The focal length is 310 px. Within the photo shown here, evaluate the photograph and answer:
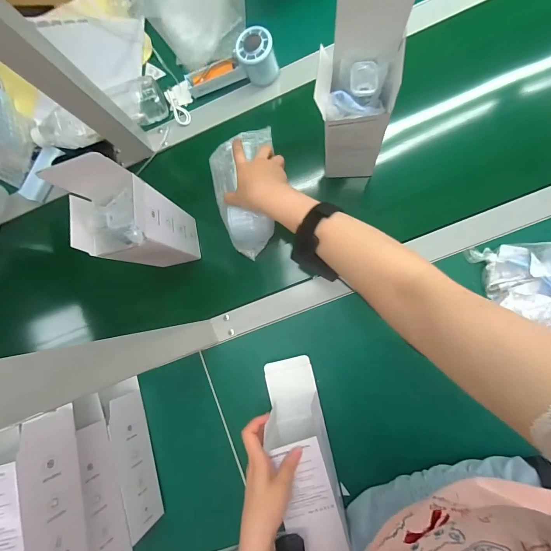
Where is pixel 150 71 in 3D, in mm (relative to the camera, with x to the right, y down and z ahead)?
(-222, -363, 557)

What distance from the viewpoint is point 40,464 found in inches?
13.23

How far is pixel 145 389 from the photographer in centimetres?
52.2

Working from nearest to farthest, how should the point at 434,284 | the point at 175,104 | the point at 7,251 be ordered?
the point at 434,284
the point at 175,104
the point at 7,251

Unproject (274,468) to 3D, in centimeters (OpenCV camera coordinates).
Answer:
(-0.1, 23.7, 38.4)

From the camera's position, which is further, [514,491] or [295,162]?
[295,162]

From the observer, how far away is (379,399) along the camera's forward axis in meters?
0.488

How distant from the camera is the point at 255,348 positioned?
0.531 m

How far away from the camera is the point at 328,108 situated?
0.338 metres

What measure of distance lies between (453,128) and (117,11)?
45.18 inches

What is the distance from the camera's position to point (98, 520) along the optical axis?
1.292ft

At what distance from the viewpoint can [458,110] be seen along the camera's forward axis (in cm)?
115.4

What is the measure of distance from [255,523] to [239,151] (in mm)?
479

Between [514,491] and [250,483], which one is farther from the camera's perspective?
[250,483]

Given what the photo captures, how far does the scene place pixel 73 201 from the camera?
352 mm

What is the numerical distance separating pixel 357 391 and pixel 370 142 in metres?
0.370

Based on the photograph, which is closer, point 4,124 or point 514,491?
point 514,491

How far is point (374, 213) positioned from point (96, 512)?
1.440m

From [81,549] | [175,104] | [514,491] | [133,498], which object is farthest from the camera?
[175,104]

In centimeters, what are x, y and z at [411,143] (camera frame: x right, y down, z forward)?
(55.4, -53.9, 127.6)

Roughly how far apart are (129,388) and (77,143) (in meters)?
0.422

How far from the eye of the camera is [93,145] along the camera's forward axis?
54.5cm

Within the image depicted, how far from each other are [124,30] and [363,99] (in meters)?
0.491
